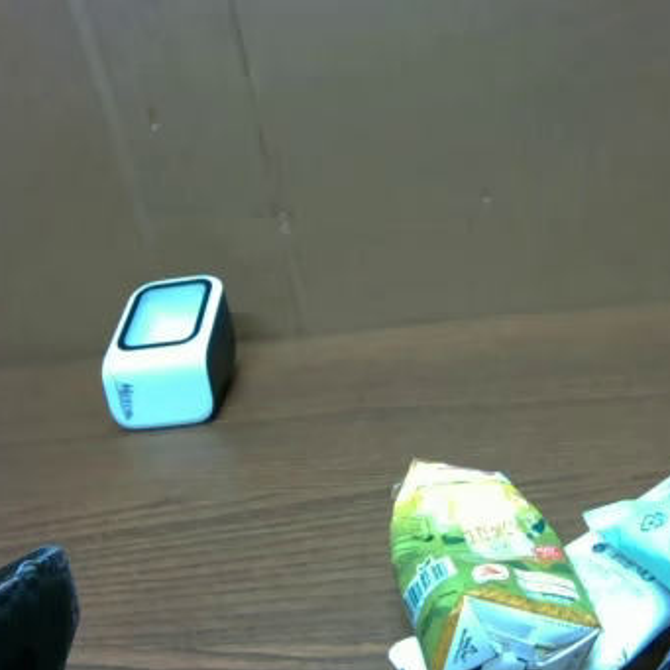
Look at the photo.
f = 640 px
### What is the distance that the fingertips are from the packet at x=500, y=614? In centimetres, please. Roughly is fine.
about 15 centimetres

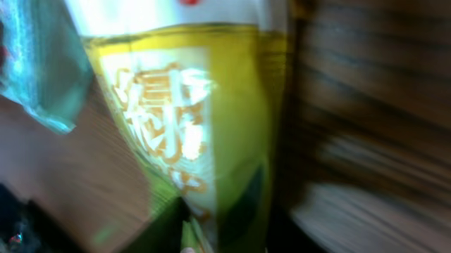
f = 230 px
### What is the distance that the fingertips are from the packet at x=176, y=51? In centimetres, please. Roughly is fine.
about 6 centimetres

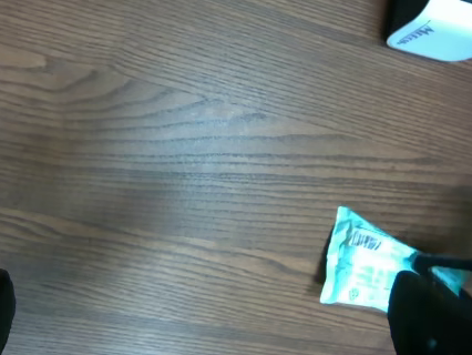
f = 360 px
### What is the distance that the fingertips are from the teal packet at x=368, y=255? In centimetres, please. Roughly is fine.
about 29 centimetres

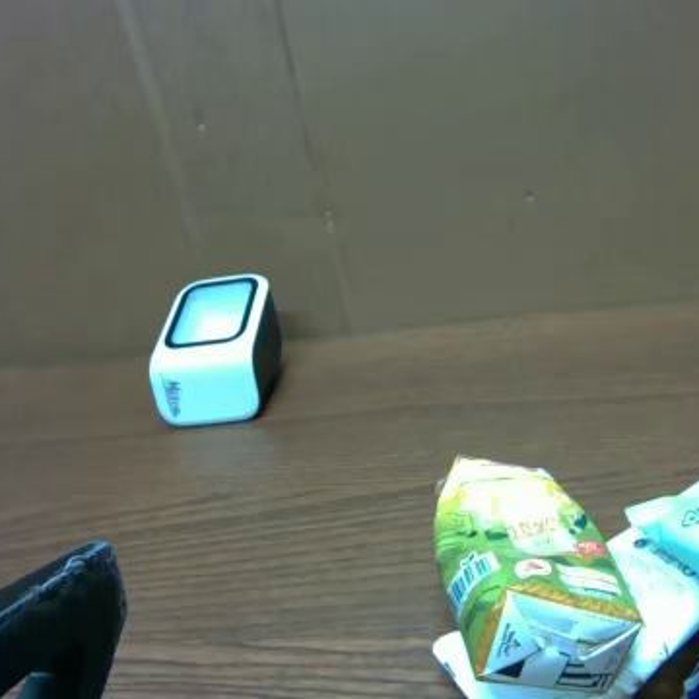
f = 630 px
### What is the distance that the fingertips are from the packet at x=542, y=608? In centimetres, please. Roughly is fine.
about 15 centimetres

